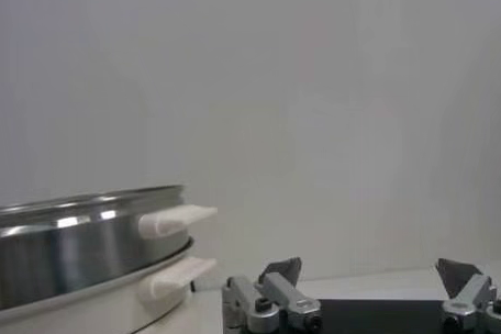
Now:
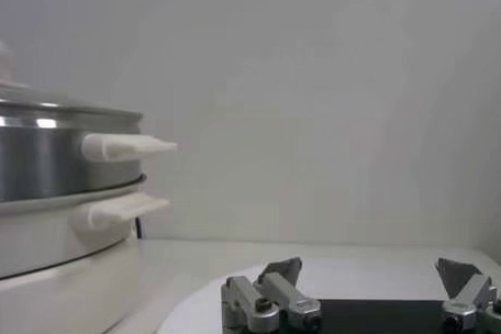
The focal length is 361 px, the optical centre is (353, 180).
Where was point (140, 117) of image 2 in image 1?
[181, 188]
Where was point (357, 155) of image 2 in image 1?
[382, 185]
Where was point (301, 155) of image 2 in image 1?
[329, 193]
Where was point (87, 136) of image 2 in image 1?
[141, 218]
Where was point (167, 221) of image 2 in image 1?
[216, 273]
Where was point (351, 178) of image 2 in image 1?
[379, 208]
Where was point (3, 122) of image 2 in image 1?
[76, 221]
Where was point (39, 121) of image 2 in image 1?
[102, 214]
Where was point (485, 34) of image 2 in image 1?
[487, 50]
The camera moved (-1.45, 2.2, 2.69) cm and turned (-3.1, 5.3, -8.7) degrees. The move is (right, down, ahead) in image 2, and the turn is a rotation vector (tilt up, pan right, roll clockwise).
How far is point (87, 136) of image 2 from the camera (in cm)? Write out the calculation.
Match in image 1: (141, 218)
Lens distortion: small
Corrected for the turn = (141, 218) rotated by (3.1, -5.3, 8.7) degrees = (92, 163)
Parallax in y = 163 - 136 = 27 px
Pixels from centre = 163 - 180 = -17 px
Depth = (focal length * move down - pixels from centre * move ahead) / parallax = (361 * 2.2 - (-17) * 2.69) / 27 = (794.2 - (-45.73)) / 27 = 839.93 / 27 = 31.1 cm
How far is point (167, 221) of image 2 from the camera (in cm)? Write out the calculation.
Match in image 1: (216, 273)
Lens distortion: small
Corrected for the turn = (216, 273) rotated by (3.1, -5.3, 8.7) degrees = (167, 231)
Parallax in y = 231 - 221 = 10 px
Pixels from centre = 231 - 180 = 51 px
Depth = (focal length * move down - pixels from centre * move ahead) / parallax = (361 * 2.2 - 51 * 2.69) / 10 = (794.2 - 137.19) / 10 = 657.01 / 10 = 65.7 cm
